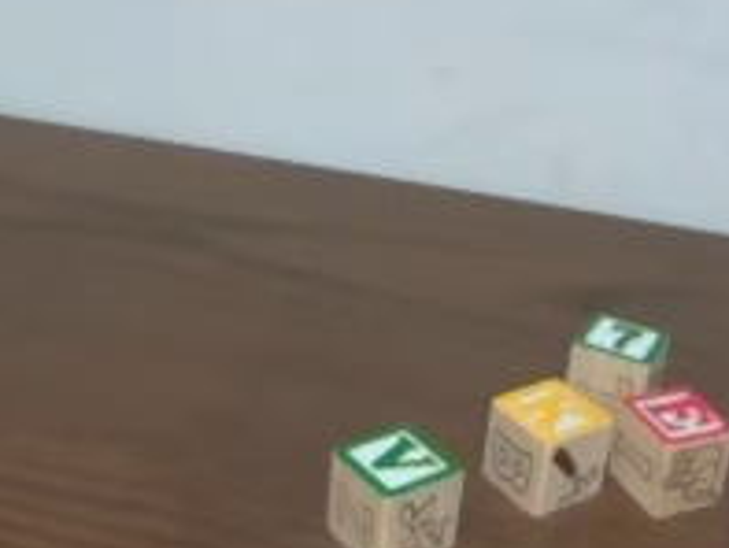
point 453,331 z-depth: 49.9cm
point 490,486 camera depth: 40.2cm
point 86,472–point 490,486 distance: 13.4cm
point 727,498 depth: 40.6cm
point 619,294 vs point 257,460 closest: point 257,460
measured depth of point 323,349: 47.7cm
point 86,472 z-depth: 39.8cm
